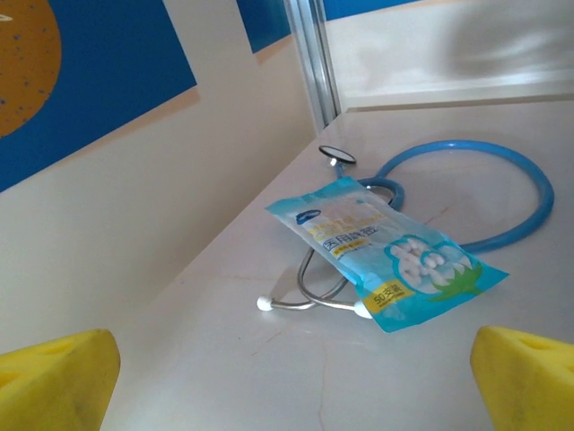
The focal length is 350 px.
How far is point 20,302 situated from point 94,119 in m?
0.15

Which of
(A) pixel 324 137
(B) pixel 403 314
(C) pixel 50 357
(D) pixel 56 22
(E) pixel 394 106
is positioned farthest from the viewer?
(E) pixel 394 106

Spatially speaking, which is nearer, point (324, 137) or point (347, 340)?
point (347, 340)

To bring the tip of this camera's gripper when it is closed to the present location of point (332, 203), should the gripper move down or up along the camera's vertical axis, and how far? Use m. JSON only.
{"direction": "up", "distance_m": 0.045}

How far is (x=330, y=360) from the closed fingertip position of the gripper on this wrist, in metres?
0.14

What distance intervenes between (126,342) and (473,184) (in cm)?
32.4

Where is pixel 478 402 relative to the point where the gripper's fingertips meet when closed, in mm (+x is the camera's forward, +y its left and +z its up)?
(82, -94, -59)

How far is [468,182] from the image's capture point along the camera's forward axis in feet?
1.06

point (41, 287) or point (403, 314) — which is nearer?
point (403, 314)

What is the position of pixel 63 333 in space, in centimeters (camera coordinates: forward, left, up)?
(28.6, 18.4, -9.7)

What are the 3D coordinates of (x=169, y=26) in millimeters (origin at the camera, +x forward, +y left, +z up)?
(341, 116, 184)

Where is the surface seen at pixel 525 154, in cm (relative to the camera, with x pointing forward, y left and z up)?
(33.4, -22.7, 5.7)

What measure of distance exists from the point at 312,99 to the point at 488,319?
43.3 centimetres

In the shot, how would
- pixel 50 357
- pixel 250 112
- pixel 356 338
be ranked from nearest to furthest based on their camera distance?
pixel 50 357 → pixel 356 338 → pixel 250 112

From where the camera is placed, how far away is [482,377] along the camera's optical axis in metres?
0.09

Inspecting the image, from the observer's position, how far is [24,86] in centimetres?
24.9

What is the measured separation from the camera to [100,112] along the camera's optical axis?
0.969 ft

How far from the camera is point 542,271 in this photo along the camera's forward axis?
225mm

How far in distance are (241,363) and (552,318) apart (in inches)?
7.40

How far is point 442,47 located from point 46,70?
1.466 feet

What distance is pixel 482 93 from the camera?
467mm

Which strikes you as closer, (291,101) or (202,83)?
(202,83)

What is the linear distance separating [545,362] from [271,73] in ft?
1.55

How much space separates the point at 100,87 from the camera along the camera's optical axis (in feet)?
0.96

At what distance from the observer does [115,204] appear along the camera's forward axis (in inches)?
12.33

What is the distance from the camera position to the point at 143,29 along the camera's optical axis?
319 millimetres

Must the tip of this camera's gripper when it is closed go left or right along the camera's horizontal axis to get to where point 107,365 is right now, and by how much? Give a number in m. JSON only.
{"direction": "left", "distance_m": 0.048}
